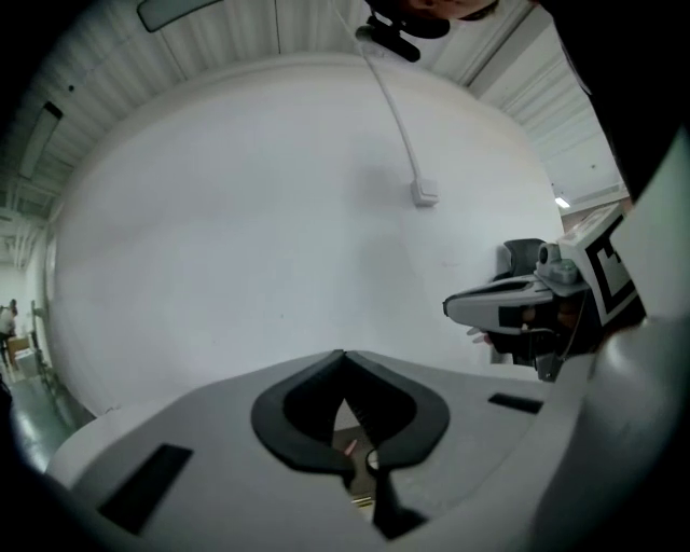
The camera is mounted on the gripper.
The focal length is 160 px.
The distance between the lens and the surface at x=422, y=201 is 52.7 cm.
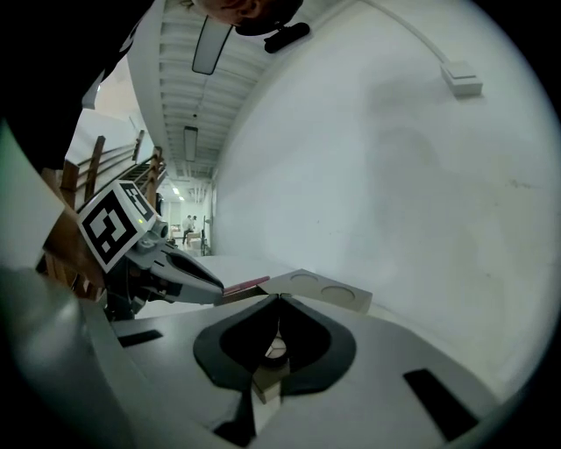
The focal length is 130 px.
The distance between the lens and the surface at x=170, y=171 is 343.1 cm.
